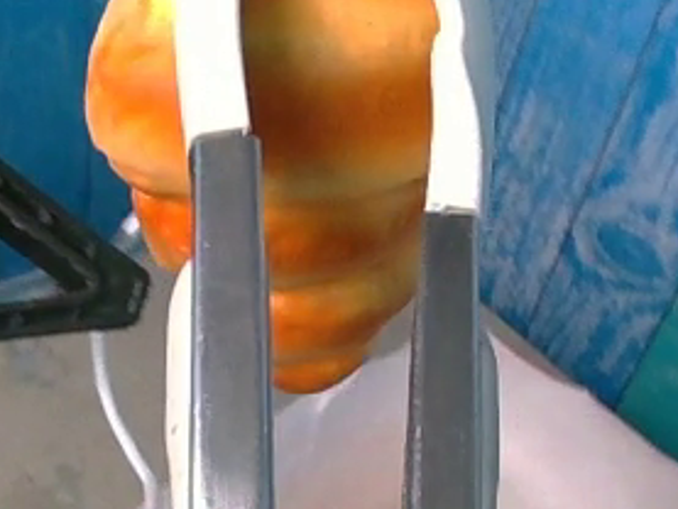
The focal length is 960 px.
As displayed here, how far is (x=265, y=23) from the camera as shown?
125mm

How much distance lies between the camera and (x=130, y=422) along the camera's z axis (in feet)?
2.106

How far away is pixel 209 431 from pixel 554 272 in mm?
687

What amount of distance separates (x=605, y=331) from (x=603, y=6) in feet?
0.782

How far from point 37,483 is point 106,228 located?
0.290 meters

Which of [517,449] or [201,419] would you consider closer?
[201,419]

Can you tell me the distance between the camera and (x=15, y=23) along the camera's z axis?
0.660 meters

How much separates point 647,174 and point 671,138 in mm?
33

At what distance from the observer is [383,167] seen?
5.31 inches

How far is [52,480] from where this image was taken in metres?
0.596

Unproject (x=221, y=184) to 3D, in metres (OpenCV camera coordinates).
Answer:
(-0.012, -0.007, 0.100)

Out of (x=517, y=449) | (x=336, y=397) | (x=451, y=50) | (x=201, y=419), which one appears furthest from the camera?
(x=517, y=449)

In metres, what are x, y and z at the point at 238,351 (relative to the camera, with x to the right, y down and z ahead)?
(-0.010, 0.009, 0.092)

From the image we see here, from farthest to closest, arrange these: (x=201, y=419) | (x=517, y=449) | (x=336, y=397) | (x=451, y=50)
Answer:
(x=517, y=449), (x=336, y=397), (x=451, y=50), (x=201, y=419)

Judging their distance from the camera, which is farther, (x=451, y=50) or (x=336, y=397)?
(x=336, y=397)

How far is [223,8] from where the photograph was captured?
0.359 feet

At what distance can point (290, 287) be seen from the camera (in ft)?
0.490

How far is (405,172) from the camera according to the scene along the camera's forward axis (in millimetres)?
136

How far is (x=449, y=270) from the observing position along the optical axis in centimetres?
10.7

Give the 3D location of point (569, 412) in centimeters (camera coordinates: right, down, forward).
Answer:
(8.5, 5.9, 35.5)

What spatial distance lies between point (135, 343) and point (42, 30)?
0.232 m

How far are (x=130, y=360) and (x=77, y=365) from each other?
0.038 metres
